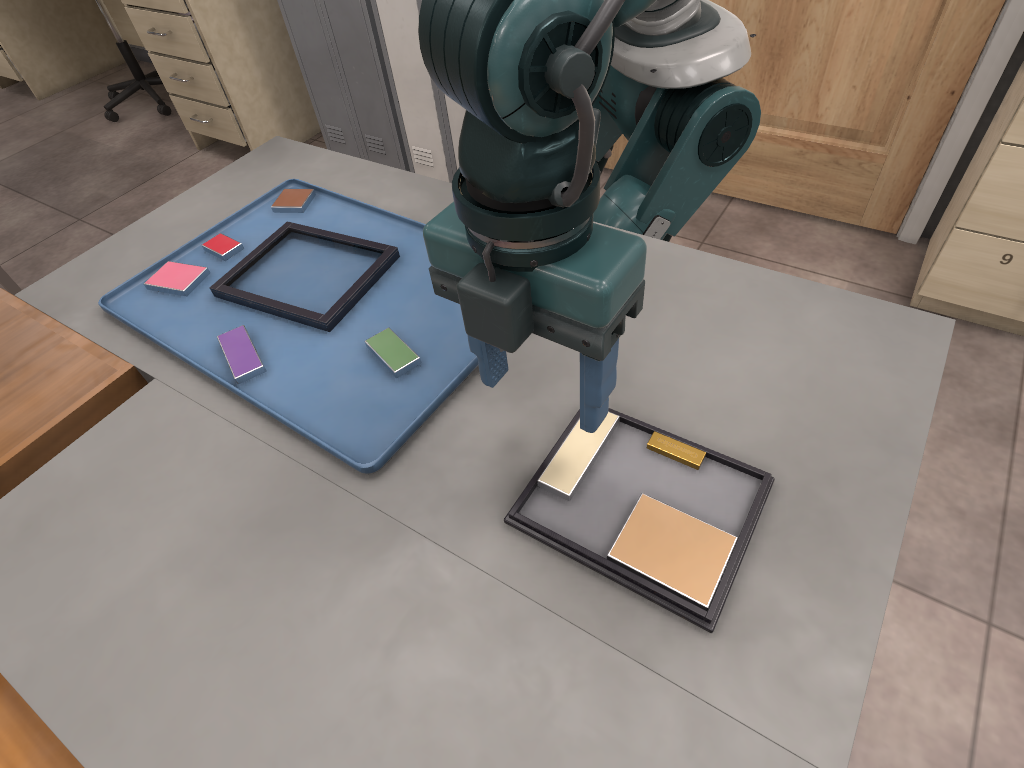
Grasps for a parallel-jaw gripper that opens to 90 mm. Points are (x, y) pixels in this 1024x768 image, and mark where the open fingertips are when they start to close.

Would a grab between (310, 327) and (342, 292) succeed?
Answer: No

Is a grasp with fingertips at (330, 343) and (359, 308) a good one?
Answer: No

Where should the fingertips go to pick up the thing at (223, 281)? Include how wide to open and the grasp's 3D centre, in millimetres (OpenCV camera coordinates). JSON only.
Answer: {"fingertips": [[257, 327], [287, 294]], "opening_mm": 48, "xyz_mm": [-226, -70, 564]}

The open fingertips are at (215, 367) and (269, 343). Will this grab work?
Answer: Yes

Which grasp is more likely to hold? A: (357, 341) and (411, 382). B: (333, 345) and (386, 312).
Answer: A

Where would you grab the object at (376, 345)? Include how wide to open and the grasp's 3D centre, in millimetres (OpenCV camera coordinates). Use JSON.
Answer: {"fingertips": [[369, 368], [416, 340]], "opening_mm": 48, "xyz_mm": [-102, -25, 512]}

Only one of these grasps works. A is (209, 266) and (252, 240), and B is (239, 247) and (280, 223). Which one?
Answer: A

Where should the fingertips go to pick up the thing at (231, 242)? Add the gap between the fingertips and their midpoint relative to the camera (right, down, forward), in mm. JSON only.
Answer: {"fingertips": [[205, 261], [241, 237]], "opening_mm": 47, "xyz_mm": [-310, -145, 641]}

